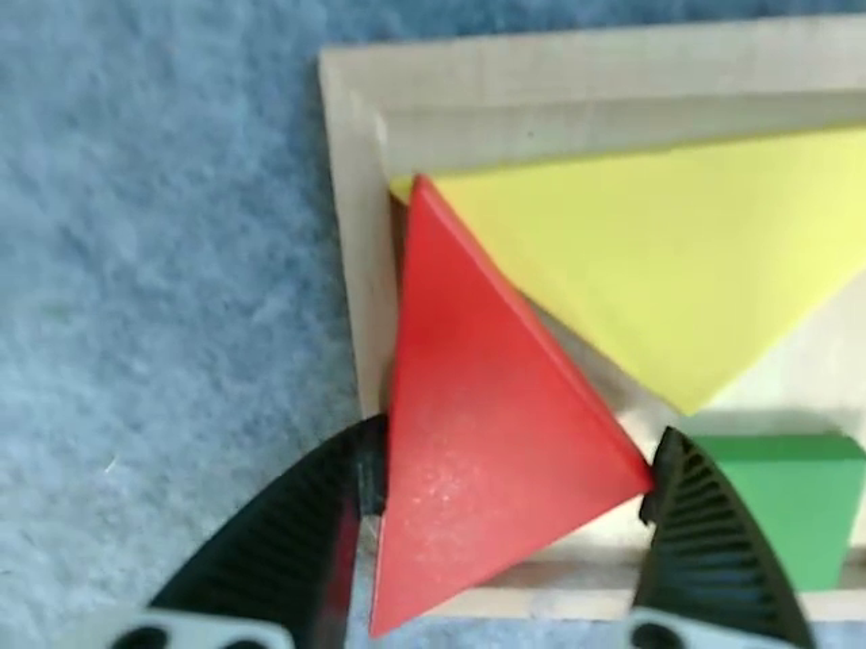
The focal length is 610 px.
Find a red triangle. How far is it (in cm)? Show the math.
Pixel: (487, 433)
Edges: (390, 404), (617, 423)
Apparent size = √((617 - 390)² + (423 - 404)²) = 228 px
Actual size ≈ 4.0 cm
Depth = focal length · actual size / apparent size = 610 · 4.0 / 228 = 10.7 cm
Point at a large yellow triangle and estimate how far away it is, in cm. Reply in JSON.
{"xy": [650, 258], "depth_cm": 10.2}
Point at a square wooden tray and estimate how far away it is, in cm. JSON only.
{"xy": [355, 244], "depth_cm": 10.4}
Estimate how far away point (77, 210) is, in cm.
11.1
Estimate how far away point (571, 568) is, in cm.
14.0
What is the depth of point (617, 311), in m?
0.106
